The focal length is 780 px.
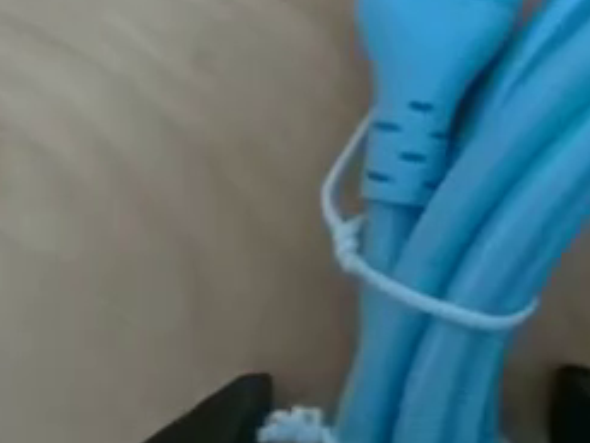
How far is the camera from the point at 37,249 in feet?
0.354

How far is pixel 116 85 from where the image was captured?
0.104 m

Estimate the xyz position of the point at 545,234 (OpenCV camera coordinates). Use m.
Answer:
(0.028, 0.002, 0.085)

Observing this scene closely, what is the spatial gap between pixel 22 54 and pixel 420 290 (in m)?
0.060

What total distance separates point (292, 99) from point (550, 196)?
0.036 meters

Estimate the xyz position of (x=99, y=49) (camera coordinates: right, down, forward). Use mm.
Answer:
(-25, -22, 103)

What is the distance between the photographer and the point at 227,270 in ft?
0.348

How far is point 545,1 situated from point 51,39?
62 mm

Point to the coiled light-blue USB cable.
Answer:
(456,287)

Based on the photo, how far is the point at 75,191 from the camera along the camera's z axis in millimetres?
106

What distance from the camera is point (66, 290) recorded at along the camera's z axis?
0.108 m

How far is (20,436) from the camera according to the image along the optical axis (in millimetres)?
112

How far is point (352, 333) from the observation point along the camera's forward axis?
0.106 m

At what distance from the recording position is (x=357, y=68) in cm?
10.1
